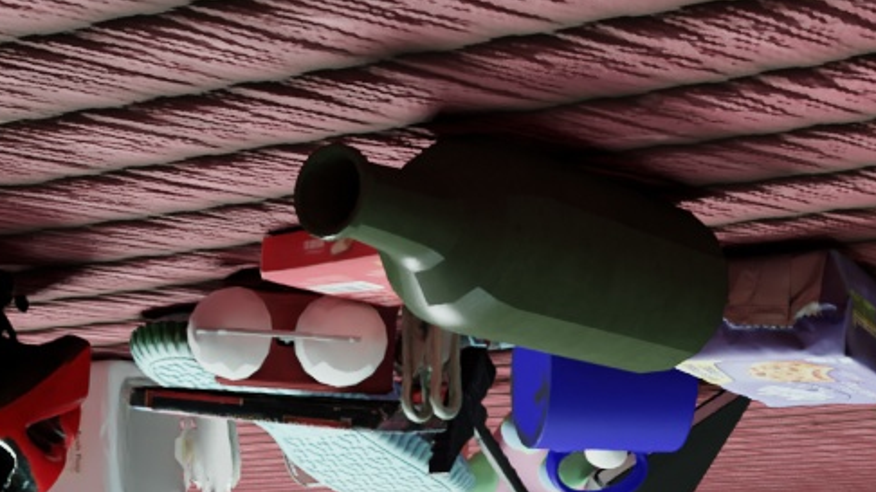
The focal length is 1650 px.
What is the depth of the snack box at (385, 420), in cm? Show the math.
Opposite edges: (277, 398), (454, 457)
Actual span ≈ 13.7 cm
Span in pixels = √((454 − 277)² + (457 − 398)²) = 187 px
Distance = focal length × actual span ÷ span in pixels = 1650 × 13.7 ÷ 187 = 120.9 cm
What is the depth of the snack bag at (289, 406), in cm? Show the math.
Opposite edges: (130, 402), (450, 419)
Actual span ≈ 16.7 cm
Span in pixels = √((450 − 130)² + (419 − 402)²) = 320 px
Distance = focal length × actual span ÷ span in pixels = 1650 × 16.7 ÷ 320 = 86.1 cm
